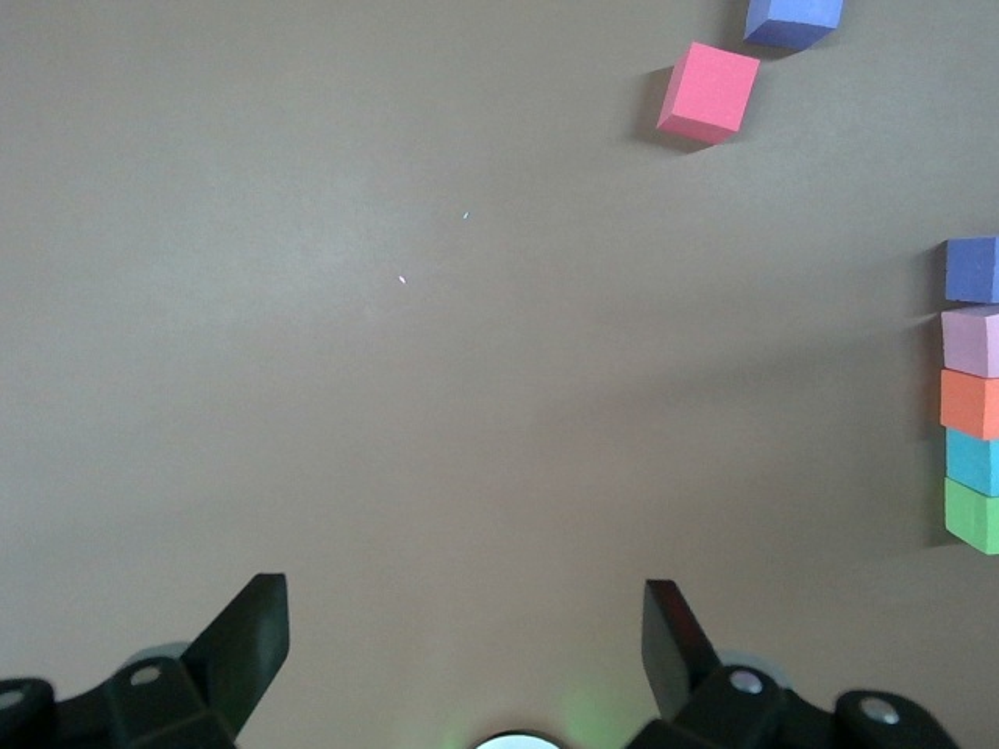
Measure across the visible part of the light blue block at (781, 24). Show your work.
True span: about 7.3 cm
Opposite edges: (746, 24), (837, 24)
Span in the image = 837 - 746 = 91 px
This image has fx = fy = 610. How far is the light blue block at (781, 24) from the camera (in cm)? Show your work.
Depth = focal length * true span / span in the image = 610 * 7.3 / 91 = 48.9 cm
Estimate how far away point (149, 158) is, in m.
0.588
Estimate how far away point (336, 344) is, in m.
0.621
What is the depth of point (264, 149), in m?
0.585
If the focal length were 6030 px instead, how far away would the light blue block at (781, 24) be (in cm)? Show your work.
Depth = focal length * true span / span in the image = 6030 * 7.3 / 91 = 483.7 cm
